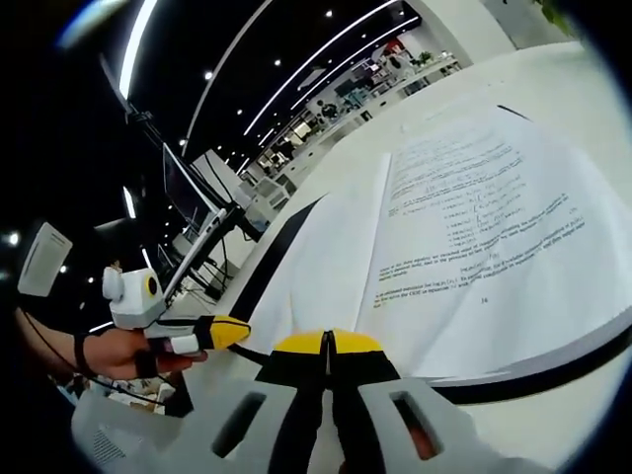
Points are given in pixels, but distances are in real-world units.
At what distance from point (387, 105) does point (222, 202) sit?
204.8 centimetres

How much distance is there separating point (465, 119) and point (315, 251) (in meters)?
0.274

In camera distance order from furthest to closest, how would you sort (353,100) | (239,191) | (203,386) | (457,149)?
(353,100)
(239,191)
(203,386)
(457,149)

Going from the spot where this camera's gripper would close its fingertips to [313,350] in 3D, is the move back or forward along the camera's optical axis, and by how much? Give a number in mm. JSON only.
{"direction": "back", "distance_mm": 41}

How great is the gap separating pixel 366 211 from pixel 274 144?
5547mm

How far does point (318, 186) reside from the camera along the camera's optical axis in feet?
1.743

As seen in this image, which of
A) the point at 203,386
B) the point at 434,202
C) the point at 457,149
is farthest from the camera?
the point at 203,386

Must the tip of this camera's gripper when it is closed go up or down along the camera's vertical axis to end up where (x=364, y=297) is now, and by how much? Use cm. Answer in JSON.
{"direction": "up", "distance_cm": 2.5}

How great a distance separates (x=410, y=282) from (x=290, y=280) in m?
0.157

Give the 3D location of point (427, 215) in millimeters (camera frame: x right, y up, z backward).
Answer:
(77, 19, -142)

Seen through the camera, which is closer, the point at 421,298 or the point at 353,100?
the point at 421,298

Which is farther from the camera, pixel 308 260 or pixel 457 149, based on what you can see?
pixel 308 260

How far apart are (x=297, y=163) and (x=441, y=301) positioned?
9.535ft

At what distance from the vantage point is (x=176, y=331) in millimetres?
174

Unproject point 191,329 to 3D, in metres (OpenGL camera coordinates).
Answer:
(-0.151, -0.099, -0.187)

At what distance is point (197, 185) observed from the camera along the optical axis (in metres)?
0.413

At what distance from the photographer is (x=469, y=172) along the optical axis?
13.4cm

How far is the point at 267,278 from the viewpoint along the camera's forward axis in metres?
0.312

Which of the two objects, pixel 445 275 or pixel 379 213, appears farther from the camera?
pixel 379 213

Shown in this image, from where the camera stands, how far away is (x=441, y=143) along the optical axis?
0.655 feet

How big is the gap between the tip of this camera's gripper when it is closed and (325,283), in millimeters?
60

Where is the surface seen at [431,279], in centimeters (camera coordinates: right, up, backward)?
(5.9, -2.1, -10.3)

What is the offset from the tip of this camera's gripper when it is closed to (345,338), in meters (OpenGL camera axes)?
(0.007, 0.013, 0.028)

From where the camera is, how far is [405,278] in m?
0.118

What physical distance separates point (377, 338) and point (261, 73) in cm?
482.6

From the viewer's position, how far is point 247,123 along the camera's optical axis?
4.629m

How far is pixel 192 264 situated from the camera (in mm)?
425
